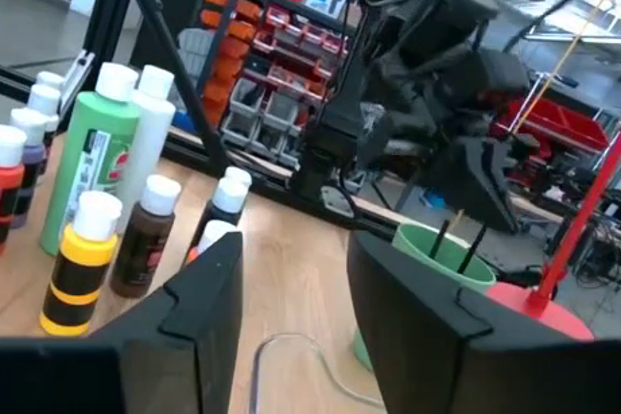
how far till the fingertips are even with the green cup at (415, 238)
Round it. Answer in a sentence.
Along the gripper's pointing direction, the green cup at (415, 238) lies ahead of the fingertips by 25 centimeters.
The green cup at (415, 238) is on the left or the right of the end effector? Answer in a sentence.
Aligning the TCP with the green cup at (415, 238) requires a shift to the right.
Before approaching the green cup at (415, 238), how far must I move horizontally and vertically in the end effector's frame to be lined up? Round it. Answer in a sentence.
Aligning the claw with the green cup at (415, 238) in the end effector's frame takes 14 centimeters to the right and 13 centimeters down.
